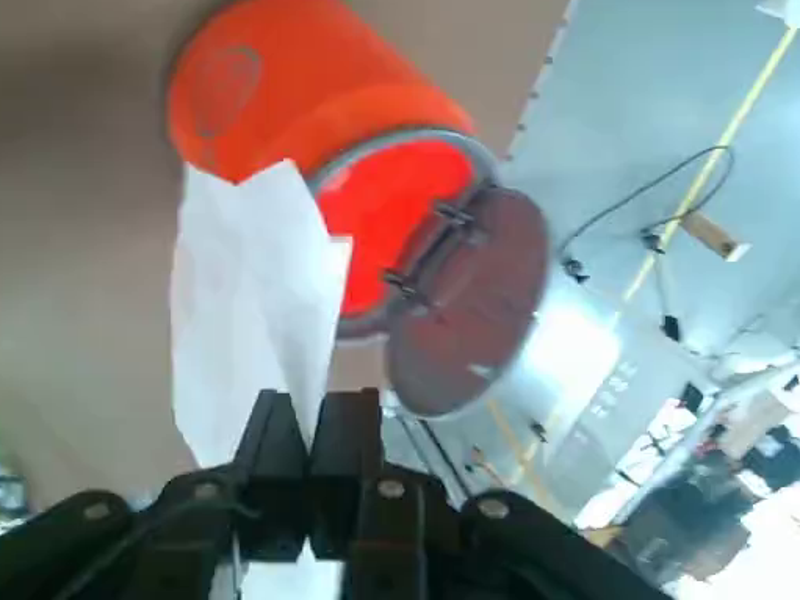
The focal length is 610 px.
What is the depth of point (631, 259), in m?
2.654
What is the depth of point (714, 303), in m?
3.476
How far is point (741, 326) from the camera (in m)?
3.987
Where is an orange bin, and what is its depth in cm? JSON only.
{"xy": [284, 75], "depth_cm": 35.4}
